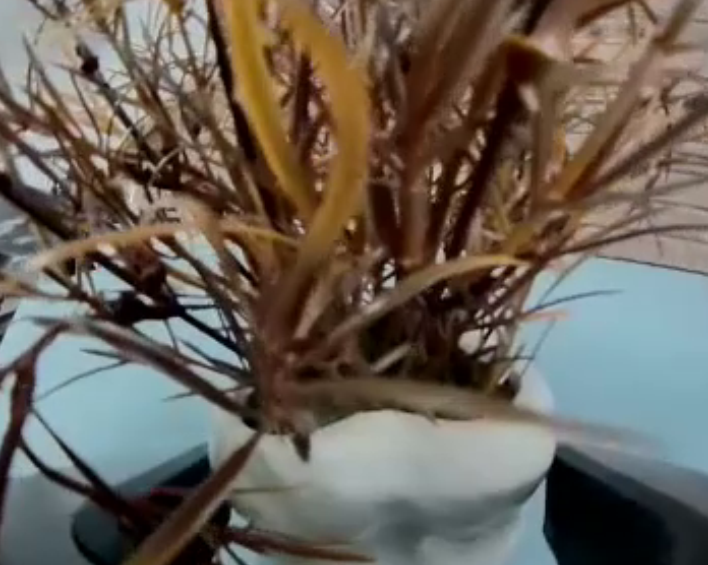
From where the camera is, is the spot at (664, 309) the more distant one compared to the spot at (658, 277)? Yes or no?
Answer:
no
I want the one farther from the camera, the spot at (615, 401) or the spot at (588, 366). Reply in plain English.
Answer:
Comparing the spot at (615, 401) with the spot at (588, 366), the object at greater depth is the spot at (588, 366).
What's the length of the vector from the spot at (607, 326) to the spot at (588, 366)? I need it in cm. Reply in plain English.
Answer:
The distance from the spot at (607, 326) to the spot at (588, 366) is 8.8 cm.
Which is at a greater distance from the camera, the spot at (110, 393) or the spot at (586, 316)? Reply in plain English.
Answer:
In this photo, of the spot at (110, 393) and the spot at (586, 316), the more distant one is the spot at (586, 316).
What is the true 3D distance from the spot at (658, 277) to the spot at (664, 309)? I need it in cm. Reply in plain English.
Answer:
The 3D distance between the spot at (658, 277) and the spot at (664, 309) comes to 16.6 cm.
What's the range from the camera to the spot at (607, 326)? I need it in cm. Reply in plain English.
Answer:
The spot at (607, 326) is at a depth of 23.8 cm.
